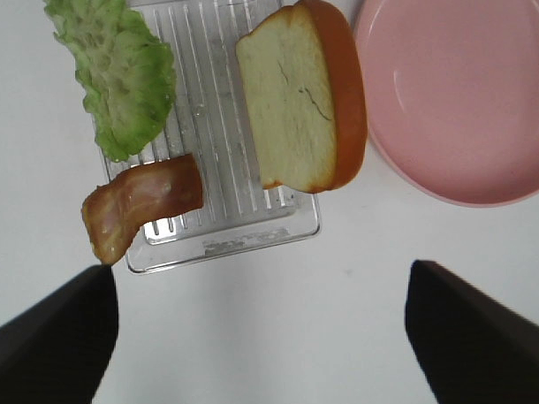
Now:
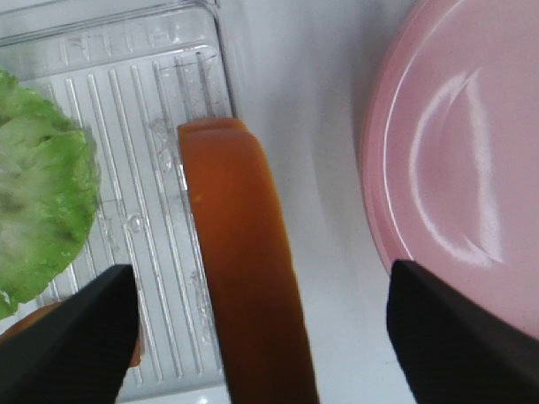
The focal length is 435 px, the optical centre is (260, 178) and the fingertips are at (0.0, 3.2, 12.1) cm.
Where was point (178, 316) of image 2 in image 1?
[226, 175]
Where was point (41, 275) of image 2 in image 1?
[140, 139]
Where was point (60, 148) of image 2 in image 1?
[152, 54]
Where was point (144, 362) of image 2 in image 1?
[204, 206]
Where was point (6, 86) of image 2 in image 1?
[123, 6]
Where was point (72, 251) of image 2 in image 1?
[157, 127]
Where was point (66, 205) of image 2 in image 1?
[154, 94]
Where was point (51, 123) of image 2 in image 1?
[146, 37]
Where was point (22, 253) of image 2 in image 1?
[129, 122]
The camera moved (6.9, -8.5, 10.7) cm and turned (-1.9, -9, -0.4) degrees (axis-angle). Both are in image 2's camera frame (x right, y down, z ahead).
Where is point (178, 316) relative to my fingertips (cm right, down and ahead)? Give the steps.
Match in image 1: (226, 175)
Lens distortion: small
Without the rotation = (226, 175) rotated by (1.9, 9, 0.4) degrees = (295, 161)
Parallax in y = 161 - 316 = -155 px
Pixels from centre = 161 - 178 = -17 px
Depth = (focal length × move down - pixels from centre × move ahead) / parallax = (435 × (-8.5) - (-17) × 10.7) / (-155) = (-3697.5 - (-181.9)) / (-155) = -3515.6 / (-155) = 22.7 cm
Right of the camera = (x - centre x) × depth / focal length = (178 - 260) × 22.7 / 435 = -4.3 cm
Down from the camera = (y - centre y) × depth / focal length = (316 - 178) × 22.7 / 435 = 7.2 cm
From the fingertips = (right, down, depth) - fingertips = (-4.3, 7.2, 22.7) - (0.0, 3.2, 12.1) = (-4.3, 4.0, 10.6) cm
Between the fingers? no
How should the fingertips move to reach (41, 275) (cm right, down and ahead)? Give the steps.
Match in image 1: (140, 139)
Lens distortion: small
Without the rotation = (140, 139) rotated by (1.9, 9, 0.4) degrees = (211, 125)
Parallax in x = 211 - 41 = 170 px
Pixels from centre = 211 - 260 = -49 px
Depth = (focal length × move right - pixels from centre × move ahead) / parallax = (435 × 6.9 - (-49) × 10.7) / 170 = (3001.5 - (-524.3)) / 170 = 3525.8 / 170 = 20.7 cm
Right of the camera ≈ -10.3 cm
Down from the camera ≈ 4.5 cm
From the fingertips = (right, down, depth) - fingertips = (-10.3, 4.5, 20.7) - (0.0, 3.2, 12.1) = (-10.3, 1.3, 8.6) cm
Between the fingers? no
